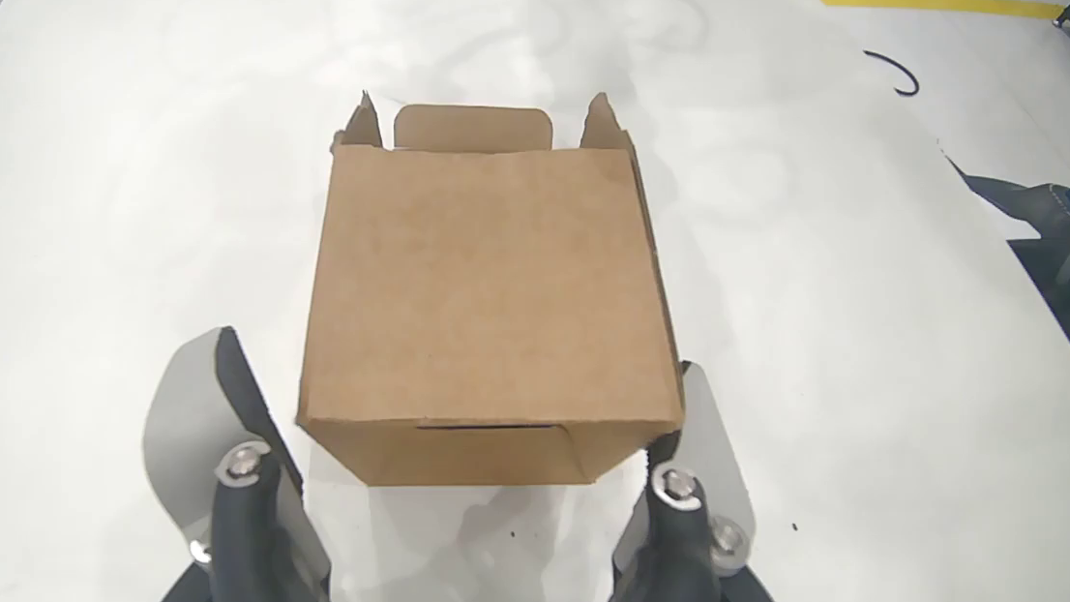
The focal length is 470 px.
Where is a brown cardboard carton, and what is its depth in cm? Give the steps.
Position in the image: (488, 333)
Edge pixels: (314, 291), (661, 289)
Span in pixels = sqrt((661 - 314)^2 + (291 - 289)^2) = 347 px
Physical span: about 8.0 cm
Depth = focal length * physical span / span in pixels = 470 * 8.0 / 347 = 10.8 cm
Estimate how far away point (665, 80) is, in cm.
26.2
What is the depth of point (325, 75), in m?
0.26
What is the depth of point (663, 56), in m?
0.27
